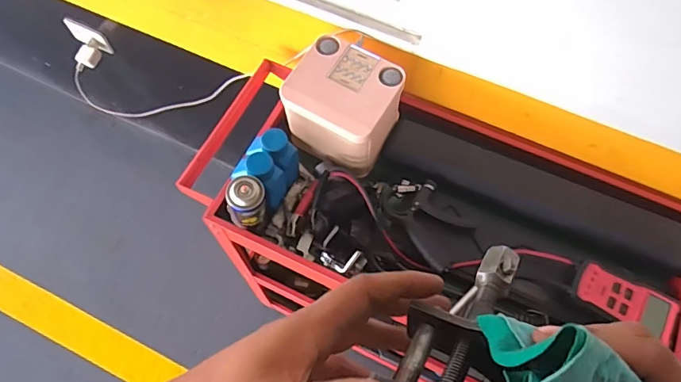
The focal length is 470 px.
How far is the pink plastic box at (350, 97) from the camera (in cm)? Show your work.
Edges: (287, 75), (392, 128)
Actual size ≈ 18.8 cm
Size in the image = √((392 - 287)² + (128 - 75)²) = 118 px
Depth = focal length × actual size / size in the image = 470 × 18.8 / 118 = 74.9 cm
